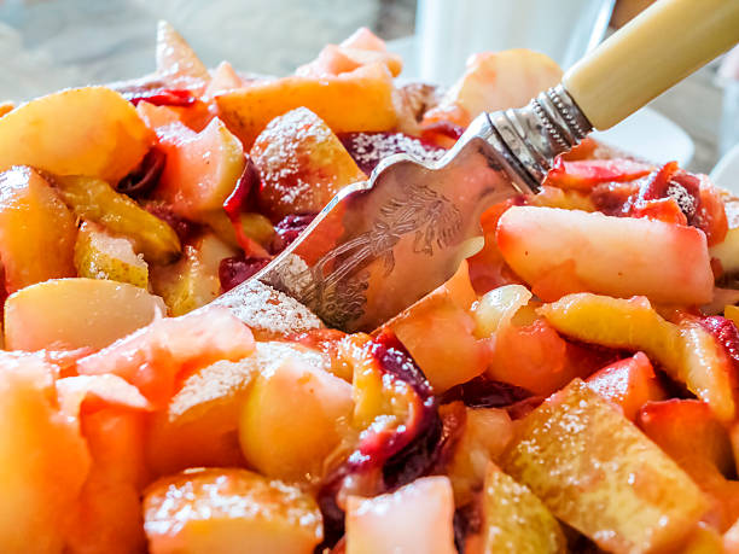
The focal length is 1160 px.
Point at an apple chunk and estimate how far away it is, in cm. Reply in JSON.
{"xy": [607, 252], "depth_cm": 24.8}
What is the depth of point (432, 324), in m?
0.24
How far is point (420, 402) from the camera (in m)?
0.21
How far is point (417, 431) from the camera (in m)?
0.20
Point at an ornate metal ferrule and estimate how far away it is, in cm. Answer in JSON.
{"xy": [541, 132], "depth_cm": 23.6}
